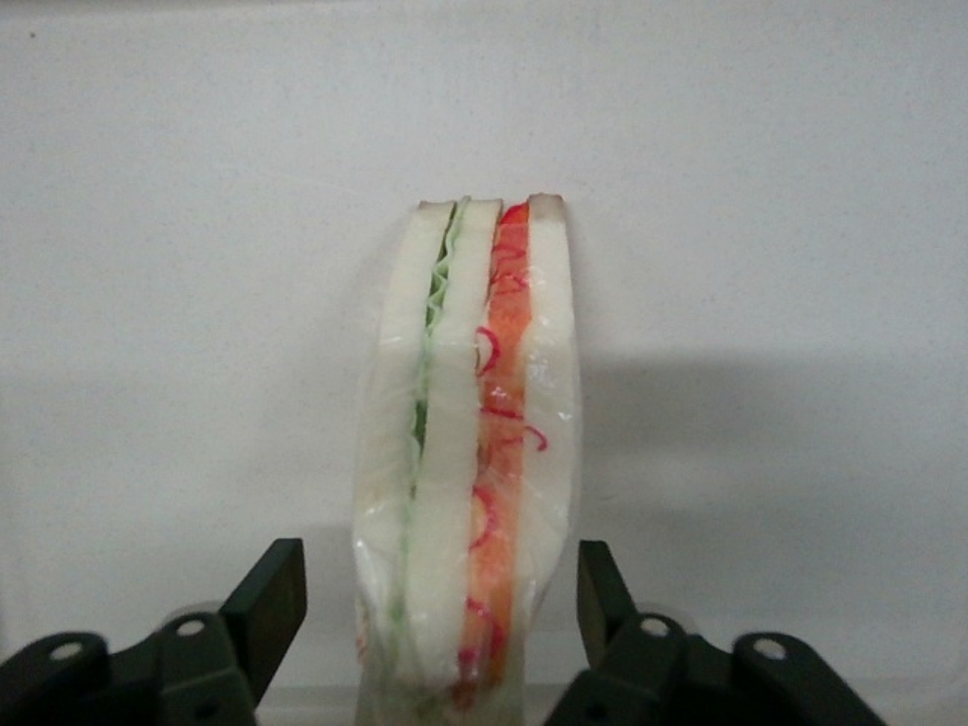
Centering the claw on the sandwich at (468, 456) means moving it 0.8 cm to the right and 3.9 cm up.
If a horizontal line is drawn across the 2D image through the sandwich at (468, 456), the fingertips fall below it.
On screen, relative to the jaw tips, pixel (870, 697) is lower.
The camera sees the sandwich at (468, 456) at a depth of 12.9 cm.
